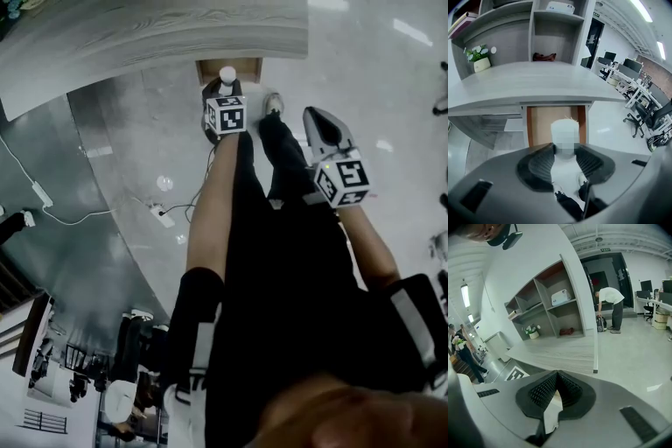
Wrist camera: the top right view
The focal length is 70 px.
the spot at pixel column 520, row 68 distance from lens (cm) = 20
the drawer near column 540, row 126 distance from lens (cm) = 22
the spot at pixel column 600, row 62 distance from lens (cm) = 222
